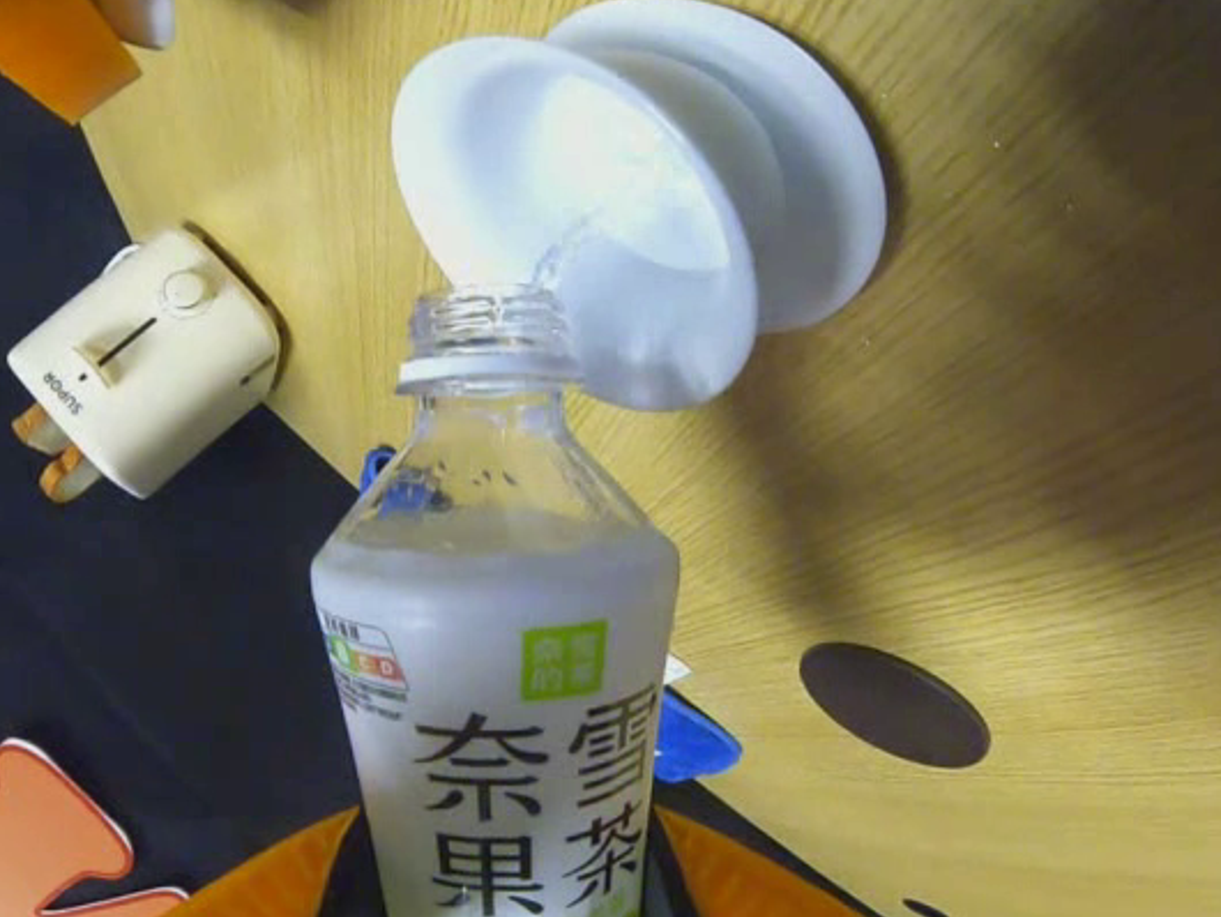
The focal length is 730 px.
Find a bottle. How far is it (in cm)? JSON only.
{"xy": [491, 567], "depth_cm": 10.0}
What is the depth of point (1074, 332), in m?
0.119
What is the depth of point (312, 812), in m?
0.574
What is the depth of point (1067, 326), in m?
0.119
